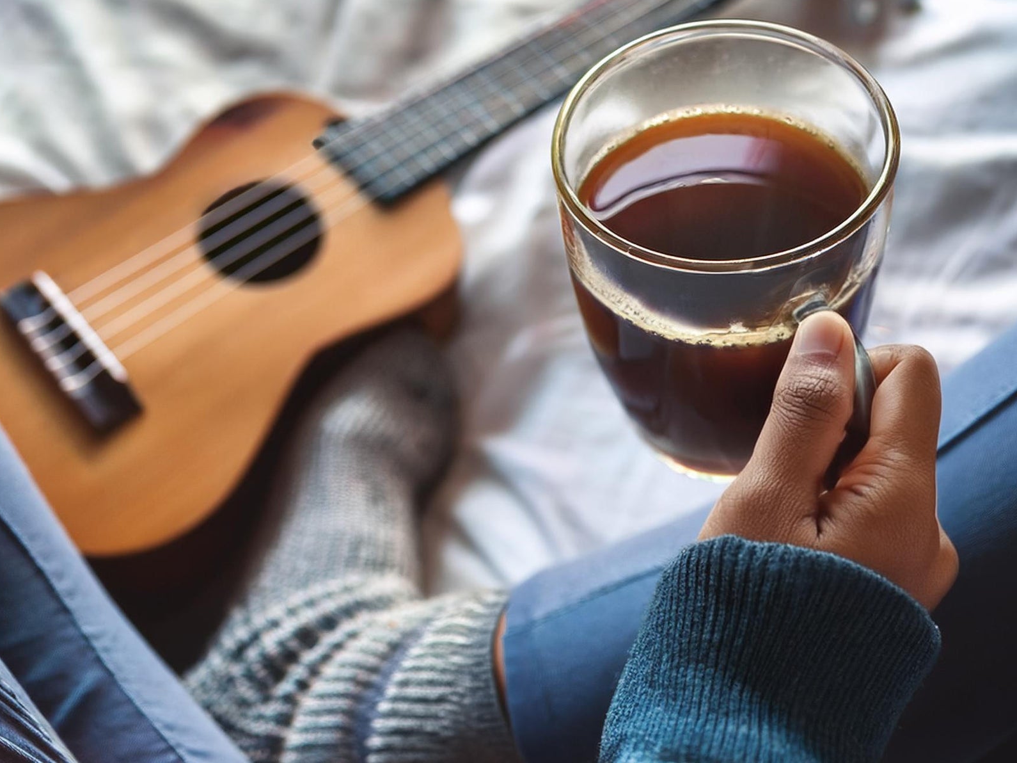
Input: Measure the ukulele bridge near (70, 352) to the ukulele body near (188, 356), straight line. In centimetres, please.
Output: 4.7 cm.
Input: Which is farther out, the clear glass mug or the ukulele string near (238, 277)?
Output: The ukulele string.
Input: Compute the depth of the ukulele neck in camera coordinates. In centimetres, please.
Output: 73.4 cm.
Input: From this vantage point, how far off is the ukulele body in centimetres?
Output: 68.7 cm.
Input: From the viewpoint of this shot, is pixel (542, 481) under 30 cm away?
Output: No.
